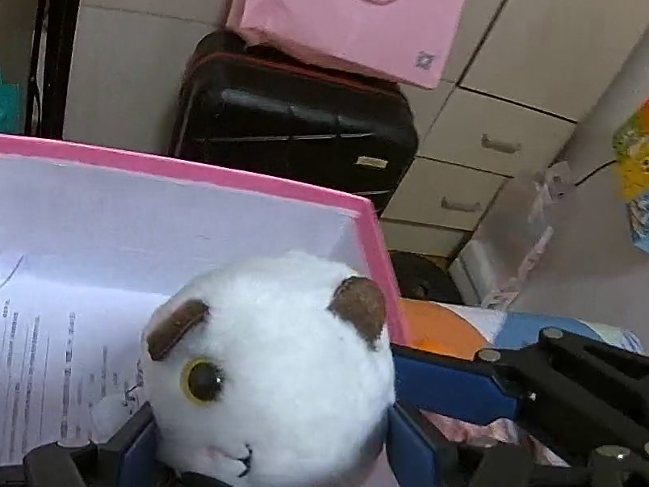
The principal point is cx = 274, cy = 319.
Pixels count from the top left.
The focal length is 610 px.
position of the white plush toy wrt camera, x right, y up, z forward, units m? (-0.001, -0.020, 0.121)
